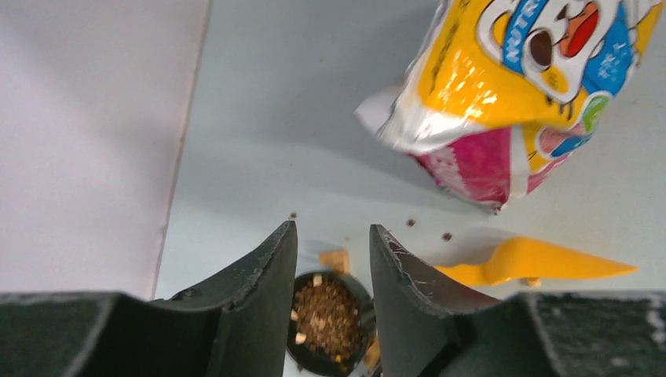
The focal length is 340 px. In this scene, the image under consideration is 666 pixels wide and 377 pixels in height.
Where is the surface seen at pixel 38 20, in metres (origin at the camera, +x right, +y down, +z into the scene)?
(-0.381, -0.217, 0.430)

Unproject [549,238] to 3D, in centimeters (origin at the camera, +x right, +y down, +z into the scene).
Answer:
(22.9, 5.2, 35.8)

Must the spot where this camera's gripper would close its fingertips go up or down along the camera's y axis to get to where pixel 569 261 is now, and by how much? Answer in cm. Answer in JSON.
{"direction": "down", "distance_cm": 5.1}

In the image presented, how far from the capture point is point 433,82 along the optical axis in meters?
0.181

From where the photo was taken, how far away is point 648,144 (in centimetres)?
32.6

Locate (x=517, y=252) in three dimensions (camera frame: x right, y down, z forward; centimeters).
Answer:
(18.1, 6.3, 33.3)

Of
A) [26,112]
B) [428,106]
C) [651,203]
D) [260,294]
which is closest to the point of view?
[260,294]

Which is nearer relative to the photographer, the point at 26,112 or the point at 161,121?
the point at 26,112

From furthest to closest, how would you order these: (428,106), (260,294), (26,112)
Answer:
(26,112) → (428,106) → (260,294)

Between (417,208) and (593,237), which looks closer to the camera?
(593,237)

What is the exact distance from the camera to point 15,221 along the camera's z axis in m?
0.449

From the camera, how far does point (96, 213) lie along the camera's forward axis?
53.2 centimetres

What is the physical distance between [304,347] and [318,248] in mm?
131

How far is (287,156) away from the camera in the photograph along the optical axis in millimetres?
520

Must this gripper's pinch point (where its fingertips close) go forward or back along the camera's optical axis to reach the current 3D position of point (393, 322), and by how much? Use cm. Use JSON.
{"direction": "back", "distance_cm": 6.2}

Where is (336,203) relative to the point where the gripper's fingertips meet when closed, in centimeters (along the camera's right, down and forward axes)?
(0.4, 0.2, 32.7)

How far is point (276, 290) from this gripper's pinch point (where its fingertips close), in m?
0.055

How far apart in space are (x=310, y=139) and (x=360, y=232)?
0.516 feet

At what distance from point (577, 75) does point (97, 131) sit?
59.9 cm

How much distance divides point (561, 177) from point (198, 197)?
1.787ft

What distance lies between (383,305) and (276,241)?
42 mm

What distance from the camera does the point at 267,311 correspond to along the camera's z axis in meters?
0.086

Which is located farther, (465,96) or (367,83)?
(367,83)

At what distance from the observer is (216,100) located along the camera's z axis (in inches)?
23.53

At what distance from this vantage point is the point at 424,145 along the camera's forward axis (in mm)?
185

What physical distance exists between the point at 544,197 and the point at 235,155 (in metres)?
0.451

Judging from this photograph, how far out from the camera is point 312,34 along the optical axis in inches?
20.23
